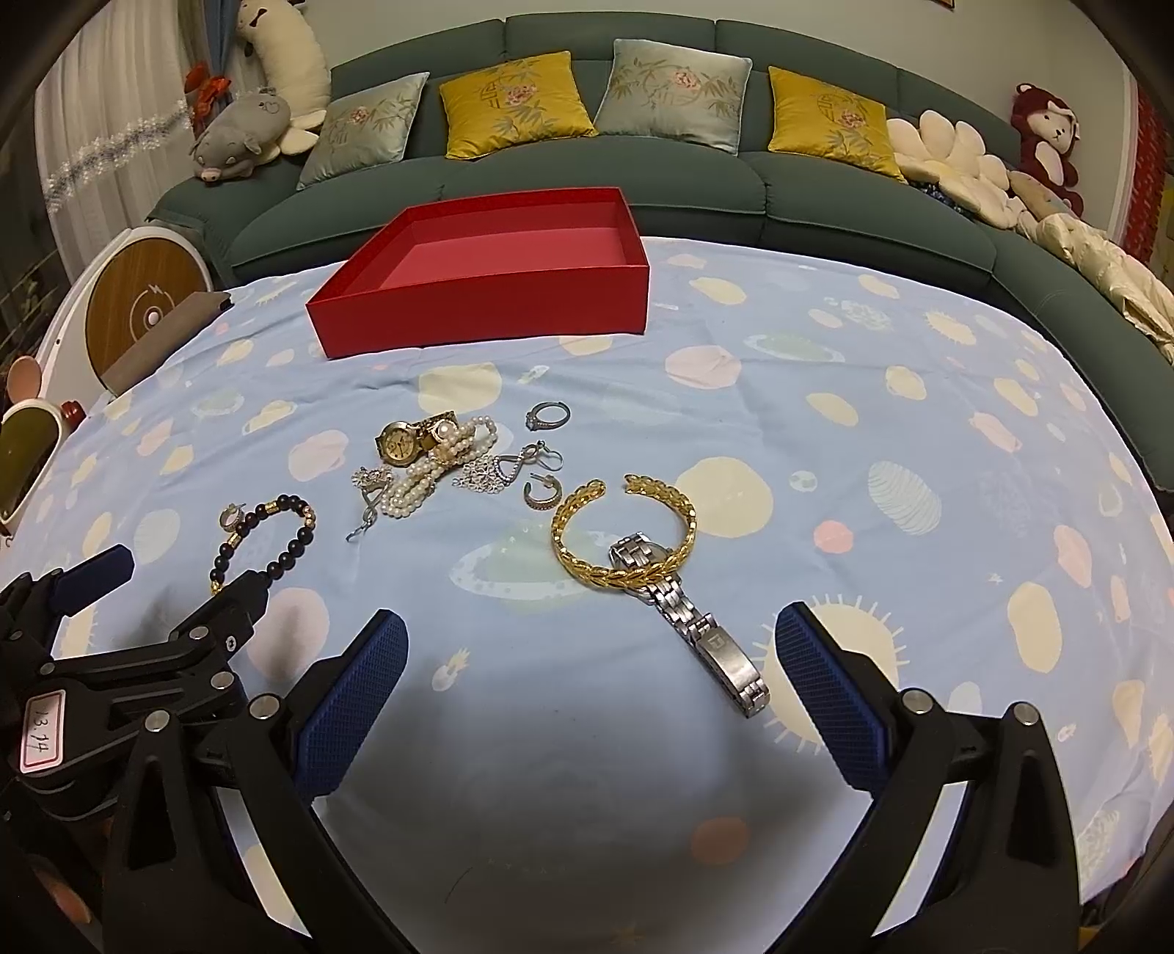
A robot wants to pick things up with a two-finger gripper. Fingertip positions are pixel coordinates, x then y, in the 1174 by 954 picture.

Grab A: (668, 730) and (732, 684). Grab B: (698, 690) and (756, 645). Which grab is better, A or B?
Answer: B

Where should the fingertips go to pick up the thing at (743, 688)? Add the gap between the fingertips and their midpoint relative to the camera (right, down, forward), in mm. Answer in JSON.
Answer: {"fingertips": [[688, 691], [760, 640]], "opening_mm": 34, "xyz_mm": [49, 67, 145]}

